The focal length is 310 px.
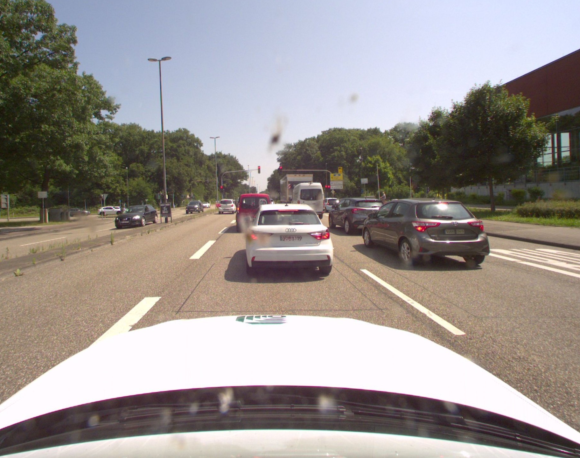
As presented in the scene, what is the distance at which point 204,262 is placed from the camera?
7437 millimetres

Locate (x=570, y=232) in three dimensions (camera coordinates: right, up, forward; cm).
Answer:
(973, -4, 1212)

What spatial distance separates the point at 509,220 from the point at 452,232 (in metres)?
11.7

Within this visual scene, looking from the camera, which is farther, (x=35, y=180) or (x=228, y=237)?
(x=35, y=180)

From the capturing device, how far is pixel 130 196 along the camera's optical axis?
71.2 meters

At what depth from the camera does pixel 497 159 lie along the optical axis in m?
19.8

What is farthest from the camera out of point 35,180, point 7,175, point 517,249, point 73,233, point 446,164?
point 35,180

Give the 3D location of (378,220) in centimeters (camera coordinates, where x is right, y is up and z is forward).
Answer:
(237, 28, 889)

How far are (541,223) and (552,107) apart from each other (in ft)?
68.8

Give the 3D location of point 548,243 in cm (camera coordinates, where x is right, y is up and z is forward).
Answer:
(811, -37, 1090)

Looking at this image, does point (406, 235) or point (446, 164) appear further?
point (446, 164)

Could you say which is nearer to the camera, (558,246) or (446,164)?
(558,246)

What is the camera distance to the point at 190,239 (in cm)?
1142

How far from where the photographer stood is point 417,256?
7.18m

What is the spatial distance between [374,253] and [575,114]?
44.4 metres

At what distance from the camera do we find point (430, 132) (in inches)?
1017

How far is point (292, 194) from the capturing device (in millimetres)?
26225

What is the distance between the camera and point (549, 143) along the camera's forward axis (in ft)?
63.8

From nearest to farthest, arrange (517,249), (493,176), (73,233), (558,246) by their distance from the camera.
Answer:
1. (517,249)
2. (558,246)
3. (73,233)
4. (493,176)

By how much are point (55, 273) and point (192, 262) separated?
2860 mm

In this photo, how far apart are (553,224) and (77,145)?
26.6m

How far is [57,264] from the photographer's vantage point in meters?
6.90

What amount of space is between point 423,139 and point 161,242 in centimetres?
2281
